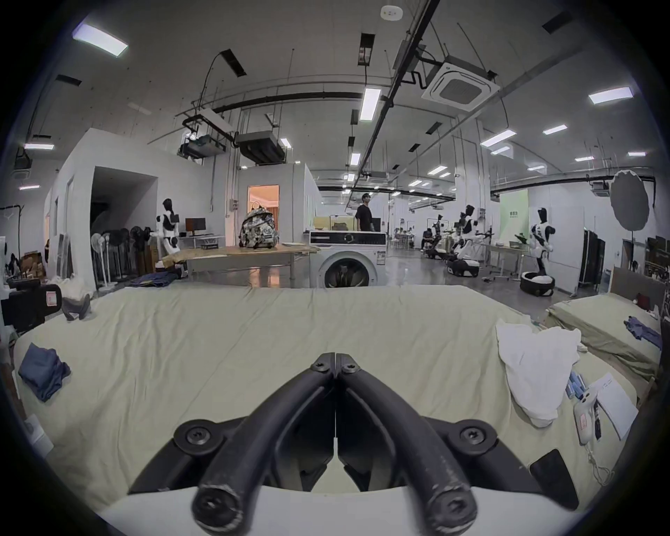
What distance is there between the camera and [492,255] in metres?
4.631

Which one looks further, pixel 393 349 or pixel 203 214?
pixel 203 214

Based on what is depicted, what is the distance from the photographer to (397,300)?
0.791 metres

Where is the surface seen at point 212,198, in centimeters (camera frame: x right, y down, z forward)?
(-393.5, -222.7, 533.8)

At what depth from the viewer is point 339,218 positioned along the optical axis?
7.630 m

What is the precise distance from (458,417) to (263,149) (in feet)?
20.540

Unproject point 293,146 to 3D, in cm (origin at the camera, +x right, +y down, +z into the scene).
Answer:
(-184.3, -543.1, 766.8)

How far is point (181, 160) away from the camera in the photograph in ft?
12.868

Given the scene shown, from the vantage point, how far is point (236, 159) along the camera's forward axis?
5510mm

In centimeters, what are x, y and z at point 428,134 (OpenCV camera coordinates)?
(394.7, -561.3, 652.4)

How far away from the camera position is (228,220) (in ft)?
18.675

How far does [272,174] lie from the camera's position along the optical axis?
595.2 cm

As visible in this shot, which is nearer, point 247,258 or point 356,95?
point 247,258

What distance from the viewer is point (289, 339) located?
0.507 meters

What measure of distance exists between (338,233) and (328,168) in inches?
302.61

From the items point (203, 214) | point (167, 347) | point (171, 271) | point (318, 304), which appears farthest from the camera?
point (203, 214)

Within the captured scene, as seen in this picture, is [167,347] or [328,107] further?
[328,107]

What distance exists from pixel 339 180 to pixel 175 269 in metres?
8.084

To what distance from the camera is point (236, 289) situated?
908mm

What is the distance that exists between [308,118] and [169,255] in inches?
291.42

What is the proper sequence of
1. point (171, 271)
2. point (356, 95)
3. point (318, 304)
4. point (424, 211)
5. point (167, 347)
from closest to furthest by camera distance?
point (167, 347), point (318, 304), point (171, 271), point (356, 95), point (424, 211)

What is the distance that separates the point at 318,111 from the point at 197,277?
715.5 centimetres

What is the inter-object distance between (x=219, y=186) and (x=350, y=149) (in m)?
5.569
